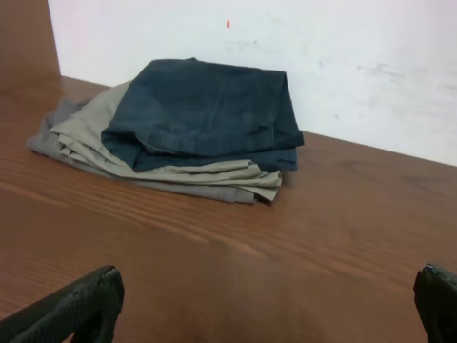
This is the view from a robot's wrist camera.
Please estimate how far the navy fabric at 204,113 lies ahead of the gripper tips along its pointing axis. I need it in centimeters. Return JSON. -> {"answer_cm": 34.8}
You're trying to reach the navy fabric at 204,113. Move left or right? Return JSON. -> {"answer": "left"}
